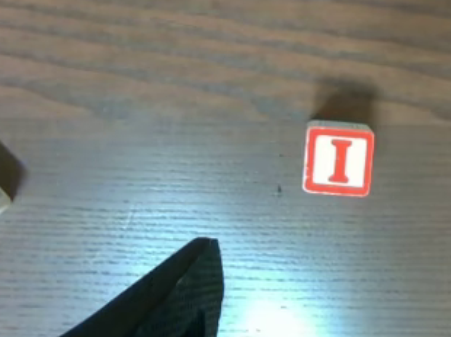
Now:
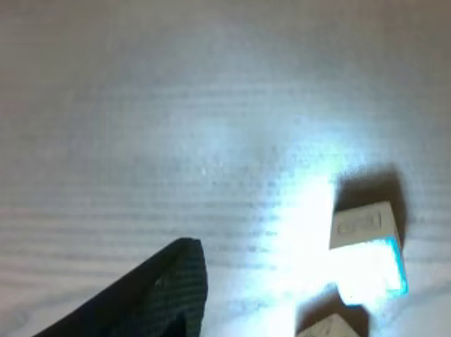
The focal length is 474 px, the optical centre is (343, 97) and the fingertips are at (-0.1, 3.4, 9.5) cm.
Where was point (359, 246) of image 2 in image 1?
out of view
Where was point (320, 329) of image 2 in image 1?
out of view
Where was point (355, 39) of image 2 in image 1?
[339, 240]
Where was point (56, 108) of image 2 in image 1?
[61, 280]
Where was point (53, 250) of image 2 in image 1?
out of view
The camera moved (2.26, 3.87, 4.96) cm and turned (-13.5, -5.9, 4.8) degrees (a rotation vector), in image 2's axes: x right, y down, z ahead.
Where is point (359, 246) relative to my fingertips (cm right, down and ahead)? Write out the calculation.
Same point in image 1: out of view, so can't triangulate
Depth ≈ 19.9 cm
Right of the camera = (x - centre x) * depth / focal length = (359 - 343) * 19.9 / 474 = 0.7 cm
Down from the camera = (y - centre y) * depth / focal length = (246 - 97) * 19.9 / 474 = 6.3 cm
Offset = (right, down, depth) - fingertips = (0.7, 6.3, 19.9) - (-0.1, 3.4, 9.5) = (0.8, 2.9, 10.4) cm
Between the fingers? no
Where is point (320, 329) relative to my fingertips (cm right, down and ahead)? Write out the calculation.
Same point in image 1: out of view, so can't triangulate
Depth ≈ 24.0 cm
Right of the camera = (x - centre x) * depth / focal length = (320 - 343) * 24.0 / 474 = -1.2 cm
Down from the camera = (y - centre y) * depth / focal length = (329 - 97) * 24.0 / 474 = 11.7 cm
Offset = (right, down, depth) - fingertips = (-1.2, 11.7, 24.0) - (-0.1, 3.4, 9.5) = (-1.1, 8.3, 14.5) cm
Between the fingers? no
